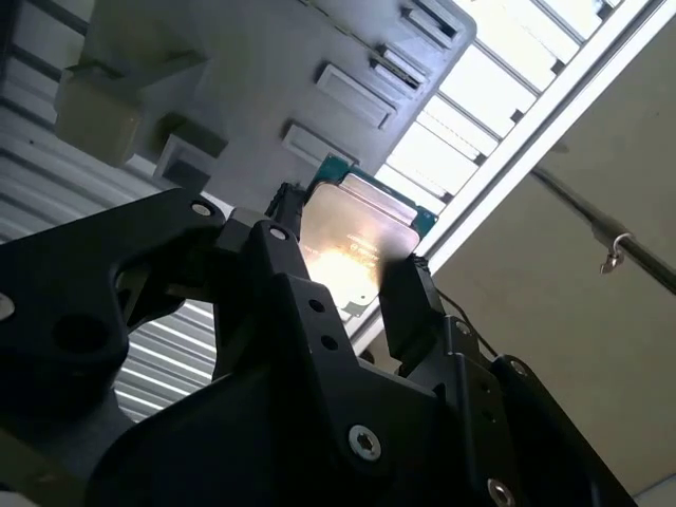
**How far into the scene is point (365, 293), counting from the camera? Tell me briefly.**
The distance between the lens and point (365, 293) is 15.2 centimetres.

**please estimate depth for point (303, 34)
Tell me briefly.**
Looking through the camera, point (303, 34) is about 27.5 centimetres away.

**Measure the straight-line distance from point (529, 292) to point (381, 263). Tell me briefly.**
In the real scene, point (529, 292) and point (381, 263) are separated by 141.3 centimetres, point to point.

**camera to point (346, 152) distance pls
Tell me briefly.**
From where the picture was taken, point (346, 152) is about 31.5 centimetres away.

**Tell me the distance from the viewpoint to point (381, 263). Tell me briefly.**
The distance from the camera to point (381, 263) is 14.4 centimetres.

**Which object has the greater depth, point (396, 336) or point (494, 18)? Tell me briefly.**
Of point (396, 336) and point (494, 18), the one farther from the camera is point (494, 18).

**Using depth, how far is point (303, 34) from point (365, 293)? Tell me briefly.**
The vector from point (303, 34) to point (365, 293) has a length of 20.4 centimetres.

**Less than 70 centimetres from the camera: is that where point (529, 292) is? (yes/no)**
no

